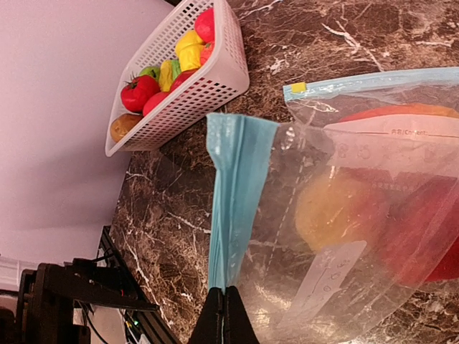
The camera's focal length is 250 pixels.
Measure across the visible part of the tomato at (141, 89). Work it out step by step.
Real size ≈ 7.6 cm
Edges: (125, 107), (152, 77)
Apparent size = √((152 − 125)² + (107 − 77)²) = 40 px
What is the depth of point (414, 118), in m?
0.11
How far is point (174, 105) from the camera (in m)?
0.34
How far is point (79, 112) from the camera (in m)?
0.55
